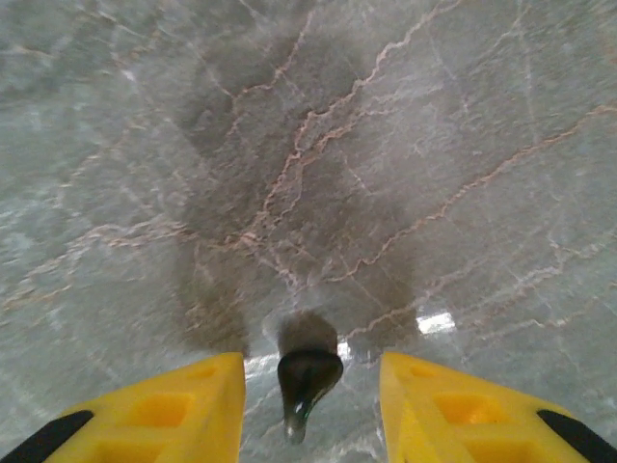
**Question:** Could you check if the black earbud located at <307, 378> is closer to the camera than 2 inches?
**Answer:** Nope

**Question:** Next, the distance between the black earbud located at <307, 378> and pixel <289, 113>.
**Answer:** Roughly 2.4 inches.

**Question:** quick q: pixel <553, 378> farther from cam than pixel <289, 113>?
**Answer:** Yep

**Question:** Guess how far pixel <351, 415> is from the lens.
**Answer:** The camera is 4.3 inches from pixel <351, 415>.

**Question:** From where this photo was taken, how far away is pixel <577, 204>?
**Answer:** The depth is 3.6 inches.

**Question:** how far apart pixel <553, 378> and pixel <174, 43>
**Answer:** 5.1 inches or so.

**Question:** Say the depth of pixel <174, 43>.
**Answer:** I'd say 2.9 inches.

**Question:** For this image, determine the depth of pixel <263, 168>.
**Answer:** I'd estimate 3.3 inches.

